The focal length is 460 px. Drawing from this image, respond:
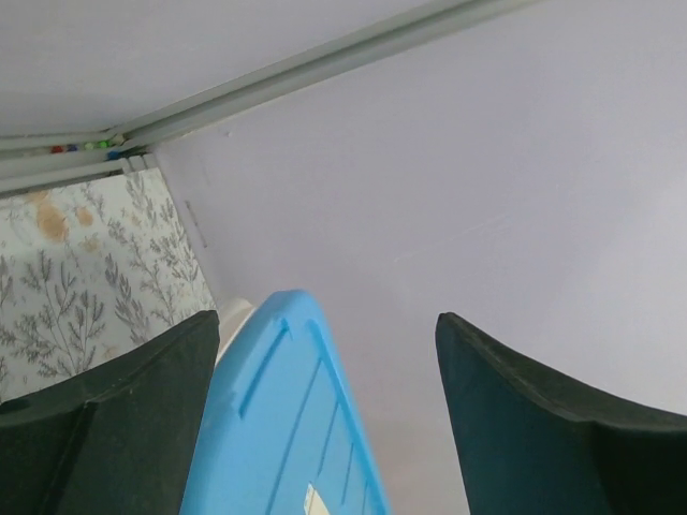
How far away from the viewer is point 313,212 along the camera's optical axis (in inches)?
22.12

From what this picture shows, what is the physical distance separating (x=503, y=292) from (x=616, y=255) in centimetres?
12.7

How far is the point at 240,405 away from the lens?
0.686ft

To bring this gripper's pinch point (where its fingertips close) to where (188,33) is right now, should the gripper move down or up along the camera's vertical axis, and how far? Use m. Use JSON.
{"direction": "up", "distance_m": 0.171}

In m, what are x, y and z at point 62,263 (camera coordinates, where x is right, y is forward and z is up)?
(-0.232, 0.374, -0.005)

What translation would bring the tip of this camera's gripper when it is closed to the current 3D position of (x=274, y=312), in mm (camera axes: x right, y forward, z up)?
(-37, 130, -13)

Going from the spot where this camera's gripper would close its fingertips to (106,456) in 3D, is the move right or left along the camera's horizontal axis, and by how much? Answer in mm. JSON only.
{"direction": "left", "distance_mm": 34}

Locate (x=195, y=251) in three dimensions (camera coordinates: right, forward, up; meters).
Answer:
(-0.188, 0.582, 0.007)

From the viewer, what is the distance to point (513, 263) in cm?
53.8

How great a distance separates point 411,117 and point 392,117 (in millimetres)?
21

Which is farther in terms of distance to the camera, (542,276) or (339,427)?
(542,276)

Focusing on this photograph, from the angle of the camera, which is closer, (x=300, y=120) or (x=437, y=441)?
(x=300, y=120)

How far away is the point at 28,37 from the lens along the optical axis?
0.22 meters

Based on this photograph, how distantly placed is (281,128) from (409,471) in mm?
495

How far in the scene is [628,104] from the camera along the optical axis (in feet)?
1.56

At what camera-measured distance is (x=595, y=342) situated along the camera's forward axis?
1.807ft

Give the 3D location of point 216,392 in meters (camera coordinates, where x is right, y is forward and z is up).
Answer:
(-0.057, 0.202, -0.060)

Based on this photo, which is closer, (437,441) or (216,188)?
(216,188)

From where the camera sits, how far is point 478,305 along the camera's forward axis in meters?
0.56

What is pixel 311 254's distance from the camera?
57.8cm

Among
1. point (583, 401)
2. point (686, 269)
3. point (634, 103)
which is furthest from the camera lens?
point (686, 269)

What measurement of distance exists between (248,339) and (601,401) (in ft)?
0.63

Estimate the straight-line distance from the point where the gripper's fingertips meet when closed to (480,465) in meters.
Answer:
0.06

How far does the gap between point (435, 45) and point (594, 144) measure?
19.7 cm

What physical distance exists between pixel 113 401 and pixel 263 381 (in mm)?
165

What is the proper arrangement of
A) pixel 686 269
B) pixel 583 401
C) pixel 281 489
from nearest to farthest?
pixel 583 401 → pixel 281 489 → pixel 686 269

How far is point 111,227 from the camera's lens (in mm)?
441
